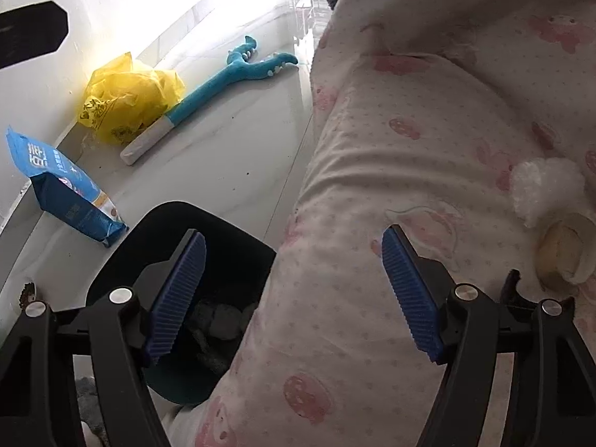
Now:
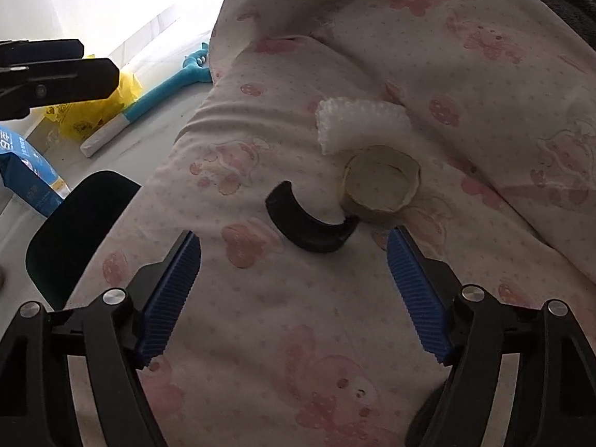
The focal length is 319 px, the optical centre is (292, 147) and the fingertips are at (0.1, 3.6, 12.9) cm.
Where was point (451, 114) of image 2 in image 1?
out of view
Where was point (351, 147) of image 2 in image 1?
[545, 215]
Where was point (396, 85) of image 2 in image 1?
[551, 128]
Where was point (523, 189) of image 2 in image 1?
out of view
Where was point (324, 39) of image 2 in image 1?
[461, 62]
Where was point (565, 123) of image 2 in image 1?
out of view
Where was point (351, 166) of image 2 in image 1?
[558, 241]
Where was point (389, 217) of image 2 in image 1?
[578, 285]
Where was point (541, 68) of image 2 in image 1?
out of view
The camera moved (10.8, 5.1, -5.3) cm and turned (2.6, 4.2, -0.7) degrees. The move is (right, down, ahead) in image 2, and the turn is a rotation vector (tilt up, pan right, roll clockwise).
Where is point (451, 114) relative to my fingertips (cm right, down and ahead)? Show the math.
In image 1: out of view, so can't triangulate
Estimated depth ≈ 22.5 cm
Right of the camera ≈ 12.3 cm
Down from the camera ≈ -2.5 cm
From the fingertips = (right, down, depth) − fingertips = (12.3, -2.5, 22.5) − (0.1, 3.6, 12.9) = (12.2, -6.1, 9.6) cm
Between the fingers? no
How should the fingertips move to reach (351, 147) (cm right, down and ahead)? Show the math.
In image 1: (545, 215)
Lens distortion: too large to triangulate
Estimated depth ≈ 20.9 cm
Right of the camera = (x − centre x) × depth / focal length = (351 − 292) × 20.9 / 319 = 3.9 cm
Down from the camera = (y − centre y) × depth / focal length = (147 − 147) × 20.9 / 319 = 0.0 cm
From the fingertips = (right, down, depth) − fingertips = (3.9, 0.0, 20.9) − (0.1, 3.6, 12.9) = (3.8, -3.6, 8.0) cm
Between the fingers? no
